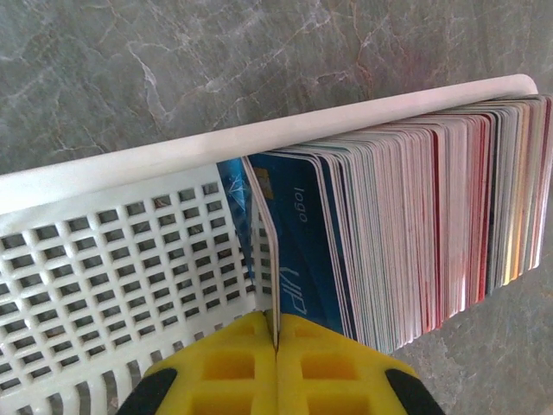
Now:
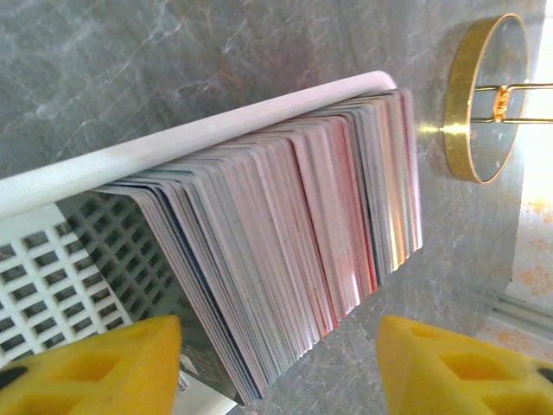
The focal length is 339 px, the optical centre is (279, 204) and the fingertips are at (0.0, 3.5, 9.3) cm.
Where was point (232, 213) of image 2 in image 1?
[372, 193]
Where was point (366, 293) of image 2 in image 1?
[472, 301]
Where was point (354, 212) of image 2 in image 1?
[478, 215]
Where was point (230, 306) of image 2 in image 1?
[354, 279]
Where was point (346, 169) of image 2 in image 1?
[479, 169]
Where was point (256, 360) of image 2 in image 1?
[363, 338]
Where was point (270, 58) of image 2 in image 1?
[403, 55]
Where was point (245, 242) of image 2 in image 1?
[378, 222]
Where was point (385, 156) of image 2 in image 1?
[519, 163]
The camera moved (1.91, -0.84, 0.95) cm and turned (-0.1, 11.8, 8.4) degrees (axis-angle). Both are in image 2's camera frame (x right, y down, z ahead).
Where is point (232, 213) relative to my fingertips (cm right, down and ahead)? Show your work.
In image 1: (372, 193)
Lens distortion: small
Without the rotation = (372, 193) rotated by (0.1, -11.8, -8.4) degrees = (298, 185)
Disparity in x = 298 - 232 = 66 px
Pixels from centre = 298 - 279 = 19 px
Depth = (focal length * move right - pixels from centre * move ahead) / disparity = (339 * 1.91 - 19 * 0.95) / 66 = (647.49 - 18.05) / 66 = 629.44 / 66 = 9.5 cm
Right of the camera = (x - centre x) * depth / focal length = (232 - 279) * 9.5 / 339 = -1.3 cm
Down from the camera = (y - centre y) * depth / focal length = (213 - 204) * 9.5 / 339 = 0.3 cm
Offset = (right, down, depth) - fingertips = (-1.3, 0.3, 9.5) - (0.0, 3.5, 9.3) = (-1.3, -3.2, 0.2) cm
If I closed now, would that point be between the fingertips? no
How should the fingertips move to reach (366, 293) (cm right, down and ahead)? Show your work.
In image 1: (472, 301)
Lens distortion: small
Without the rotation = (472, 301) rotated by (0.1, -11.8, -8.4) degrees = (399, 270)
Disparity in x = 399 - 366 = 33 px
Pixels from centre = 399 - 279 = 120 px
Depth = (focal length * move right - pixels from centre * move ahead) / disparity = (339 * 1.91 - 120 * 0.95) / 33 = (647.49 - 114) / 33 = 533.49 / 33 = 16.2 cm
Right of the camera = (x - centre x) * depth / focal length = (366 - 279) * 16.2 / 339 = 4.2 cm
Down from the camera = (y - centre y) * depth / focal length = (293 - 204) * 16.2 / 339 = 4.3 cm
Offset = (right, down, depth) - fingertips = (4.2, 4.3, 16.2) - (0.0, 3.5, 9.3) = (4.2, 0.8, 6.9) cm
If I closed now, would that point be between the fingertips? no
